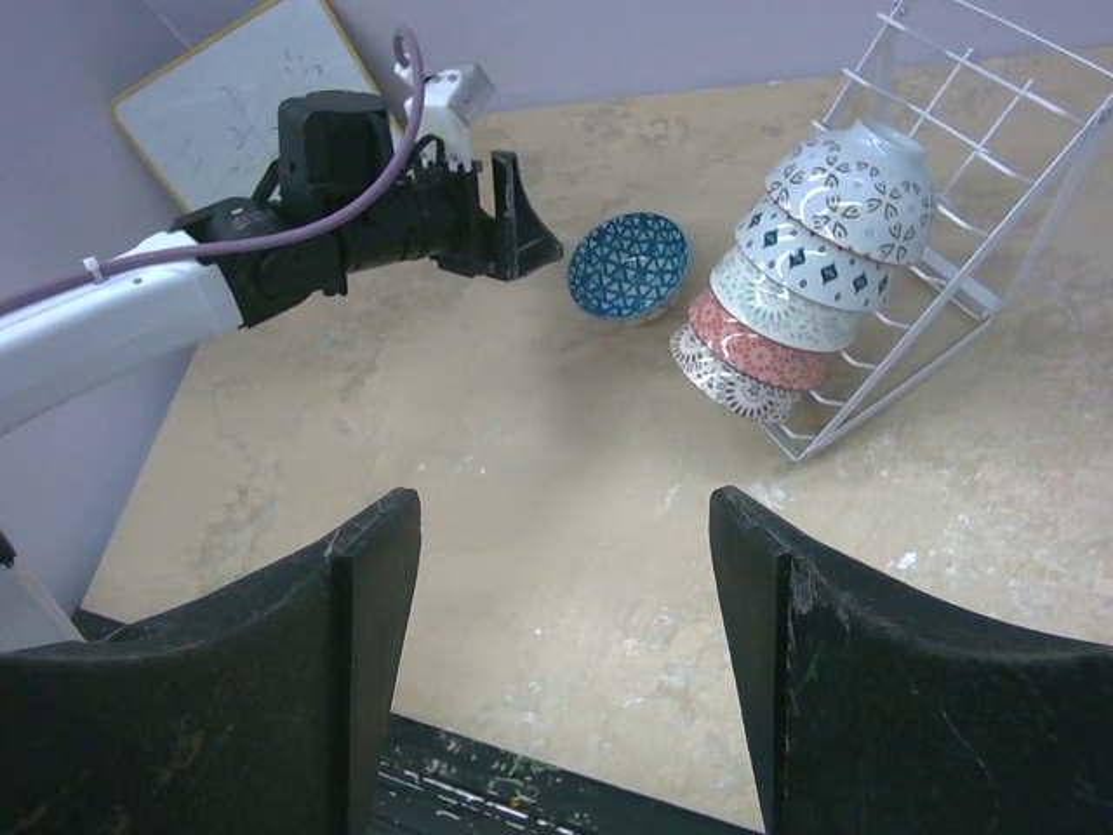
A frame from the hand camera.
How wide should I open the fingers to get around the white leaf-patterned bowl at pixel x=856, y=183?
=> Just about 9.6 centimetres.
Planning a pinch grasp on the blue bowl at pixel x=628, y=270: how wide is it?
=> 11.3 centimetres or so.
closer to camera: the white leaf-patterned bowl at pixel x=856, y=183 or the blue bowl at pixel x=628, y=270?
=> It looks like the white leaf-patterned bowl is nearer.
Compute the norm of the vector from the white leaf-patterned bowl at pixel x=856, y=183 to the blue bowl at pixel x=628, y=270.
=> Roughly 26.9 centimetres in a straight line.
